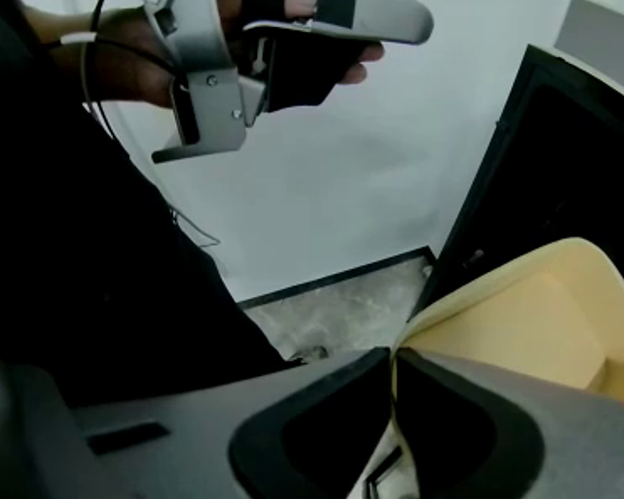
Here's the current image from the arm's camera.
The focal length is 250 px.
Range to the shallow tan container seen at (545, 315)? 12.4 cm
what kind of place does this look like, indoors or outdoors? indoors, beside a white wall
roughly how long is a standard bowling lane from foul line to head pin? about 18 metres (60 feet)
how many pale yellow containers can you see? there's one pale yellow container.
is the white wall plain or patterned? plain, no pattern
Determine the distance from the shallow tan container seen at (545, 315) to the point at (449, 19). 61.9 cm
